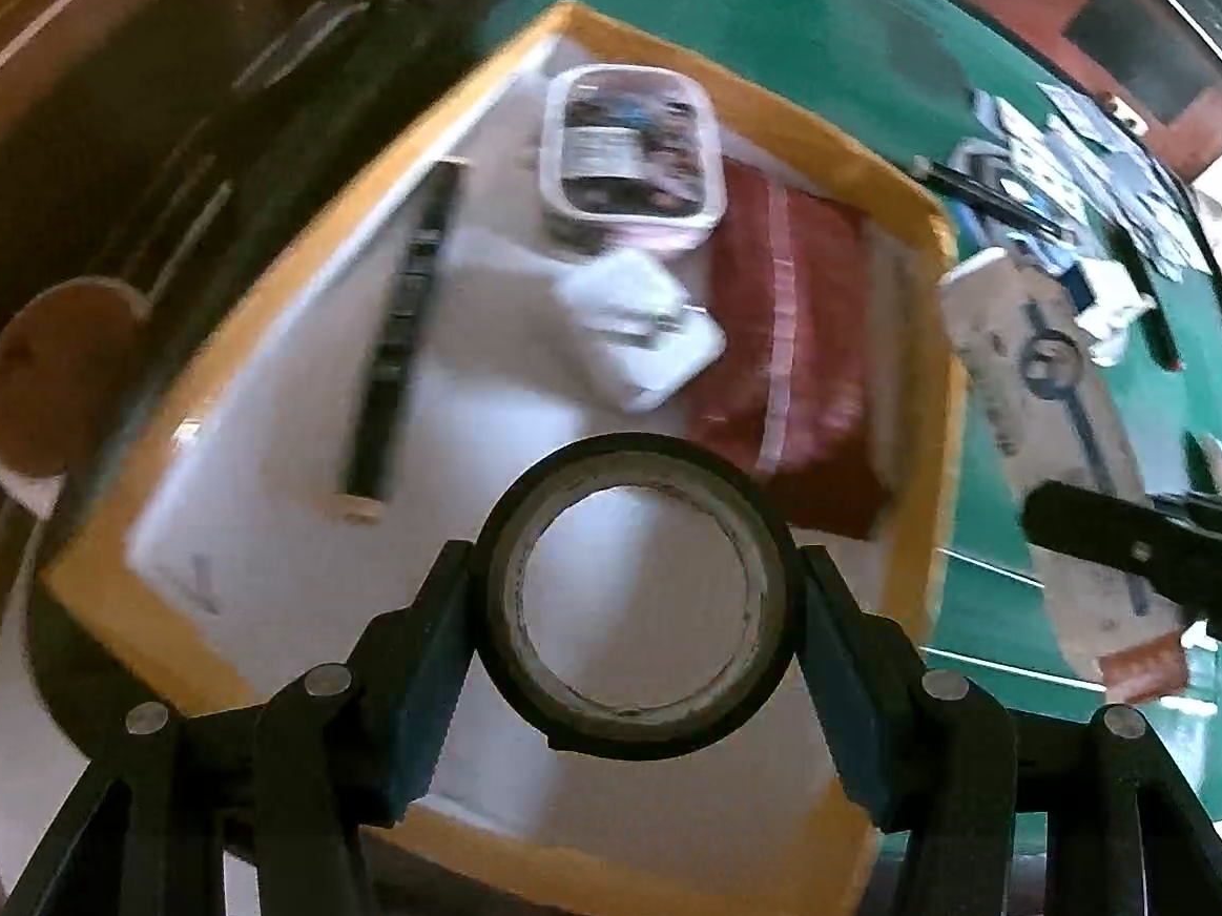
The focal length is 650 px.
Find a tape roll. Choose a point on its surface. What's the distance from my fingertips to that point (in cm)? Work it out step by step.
Where the fingertips would meet: pixel (631, 572), depth ≈ 13.1 cm
Tape roll: pixel (667, 464), depth ≈ 11.3 cm
Forward = object depth - fingertip depth = 11.3 - 13.1 = -1.8 cm
Right of the fingertips ≈ 0.6 cm
Down from the fingertips ≈ -2.4 cm
Total distance = √(forward² + right² + down²) = √((-1.8)² + 0.6² + (-2.4)²) = 3.1 cm
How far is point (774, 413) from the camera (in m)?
0.21
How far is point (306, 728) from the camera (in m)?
0.06
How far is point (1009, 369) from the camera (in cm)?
16.8
